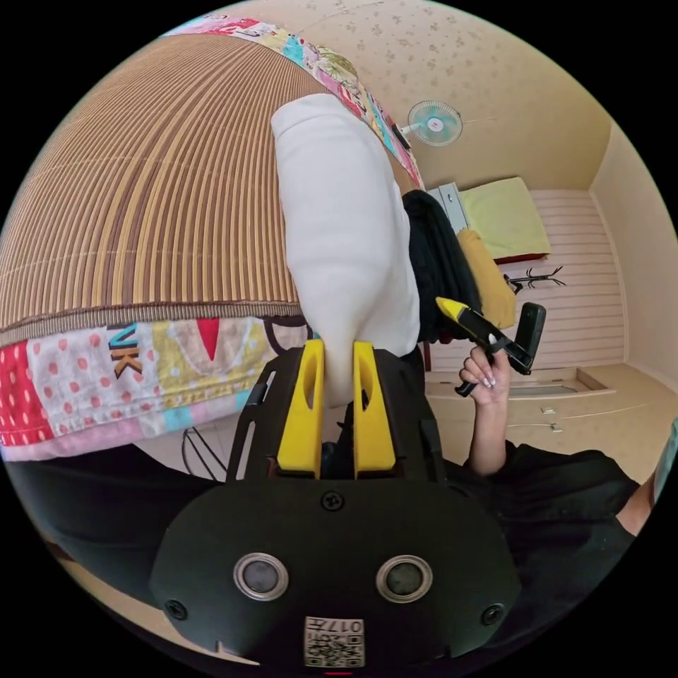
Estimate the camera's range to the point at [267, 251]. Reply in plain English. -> Maybe 25 cm.
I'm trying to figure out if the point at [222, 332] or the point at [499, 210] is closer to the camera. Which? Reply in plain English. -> That's the point at [222, 332].
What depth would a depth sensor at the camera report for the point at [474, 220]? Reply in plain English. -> Roughly 205 cm.
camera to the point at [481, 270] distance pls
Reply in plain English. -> Estimated at 59 cm.
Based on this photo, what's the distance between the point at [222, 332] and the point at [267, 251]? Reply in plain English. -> Roughly 13 cm in a straight line.
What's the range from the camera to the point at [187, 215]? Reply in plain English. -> The camera is 17 cm from the point at [187, 215].
